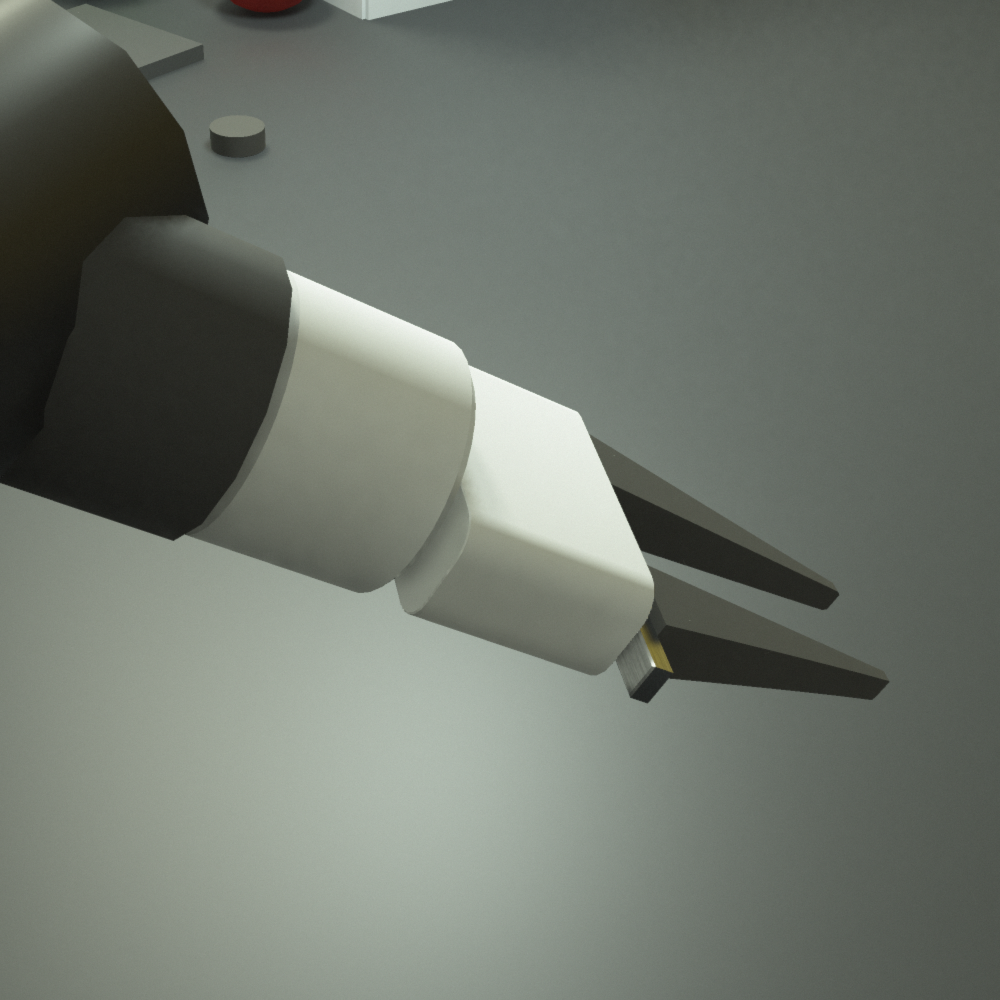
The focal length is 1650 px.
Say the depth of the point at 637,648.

37.1 cm

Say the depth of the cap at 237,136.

90.9 cm

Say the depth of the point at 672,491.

44.2 cm

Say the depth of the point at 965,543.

64.9 cm

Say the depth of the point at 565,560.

36.0 cm

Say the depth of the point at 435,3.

113.1 cm

